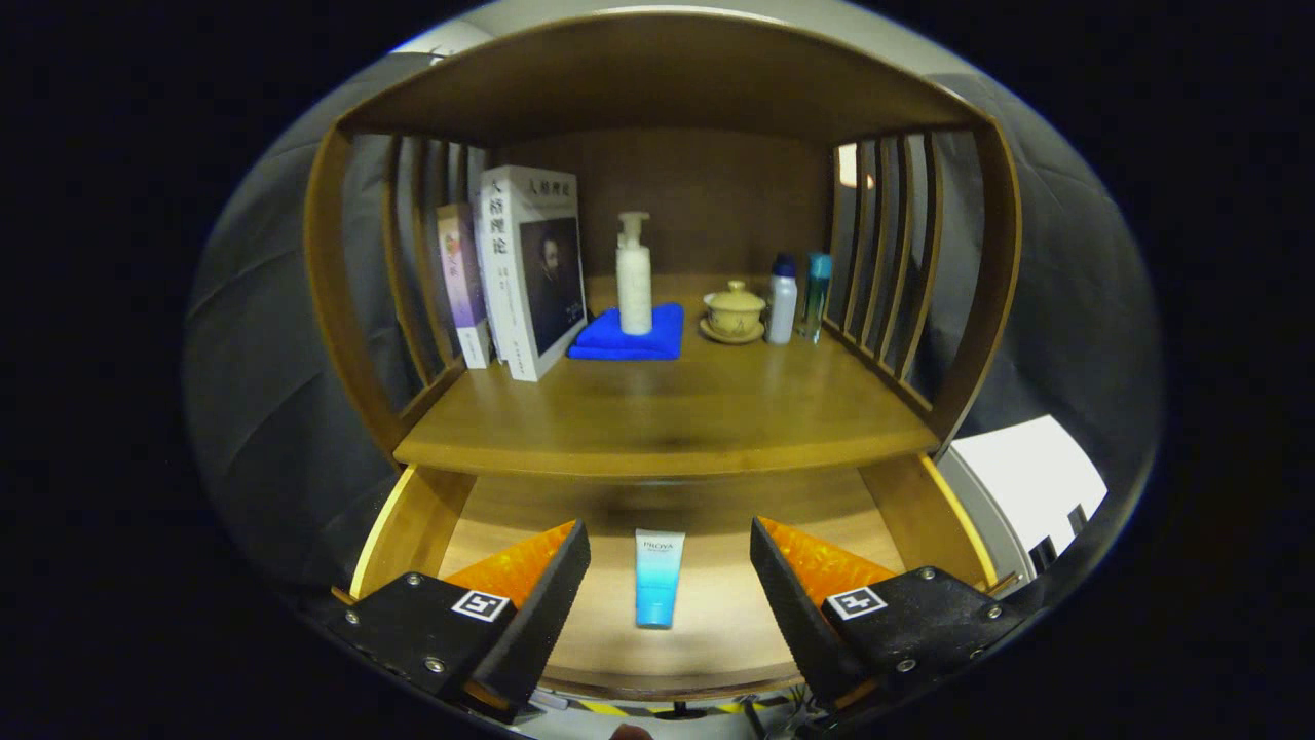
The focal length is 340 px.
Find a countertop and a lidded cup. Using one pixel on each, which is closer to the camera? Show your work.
Countertop: at (668, 416), depth ≈ 30.4 cm
Lidded cup: at (735, 311), depth ≈ 40.1 cm
Comparison: 30.4 < 40.1
Closer: countertop
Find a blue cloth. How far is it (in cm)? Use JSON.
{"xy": [626, 344], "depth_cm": 40.2}
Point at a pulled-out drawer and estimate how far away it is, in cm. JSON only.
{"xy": [411, 519], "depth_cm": 22.4}
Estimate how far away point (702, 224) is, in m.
0.453
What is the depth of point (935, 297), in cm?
77.4
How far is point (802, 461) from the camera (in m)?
0.248
